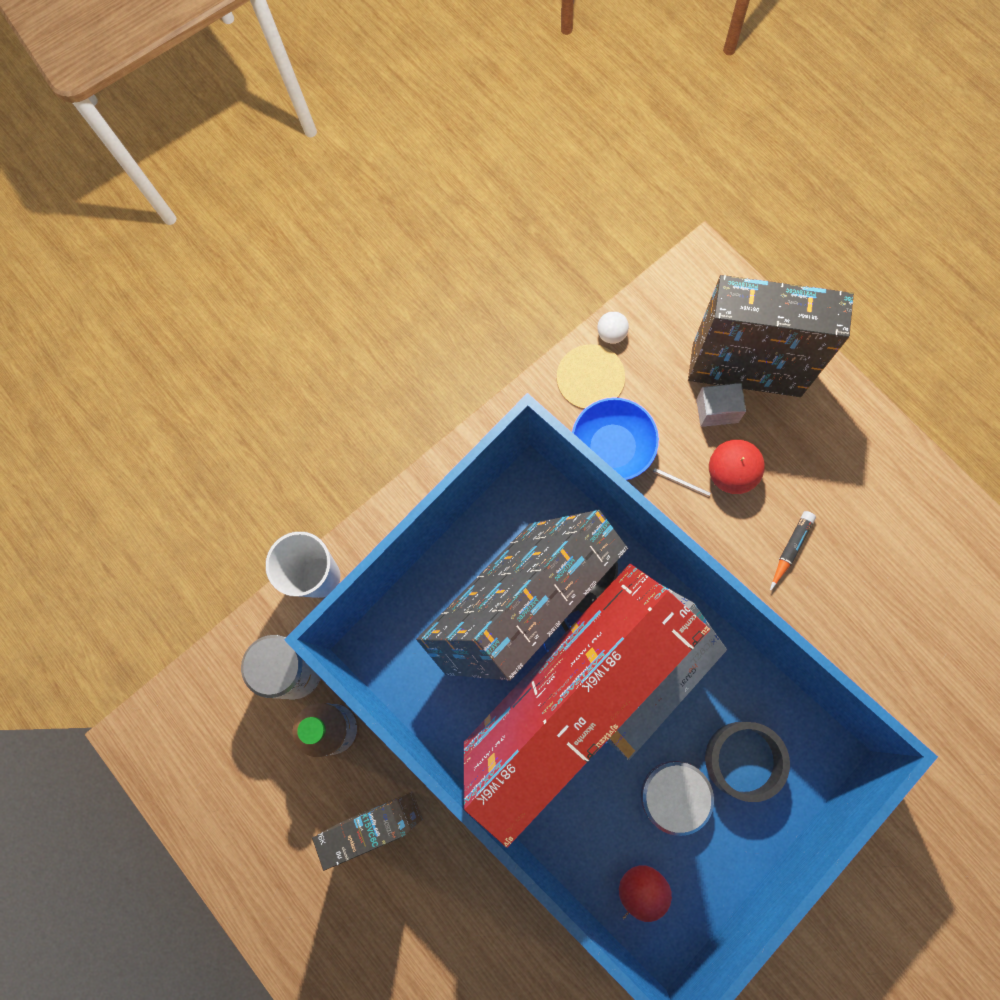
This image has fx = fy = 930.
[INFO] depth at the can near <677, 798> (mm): 1112
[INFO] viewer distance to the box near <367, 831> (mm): 986
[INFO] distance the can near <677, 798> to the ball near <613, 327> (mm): 609
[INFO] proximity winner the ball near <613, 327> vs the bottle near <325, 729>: bottle
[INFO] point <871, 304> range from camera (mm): 1982
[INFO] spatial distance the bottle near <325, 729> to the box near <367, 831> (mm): 136
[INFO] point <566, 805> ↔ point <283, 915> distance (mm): 373
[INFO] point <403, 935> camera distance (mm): 1127
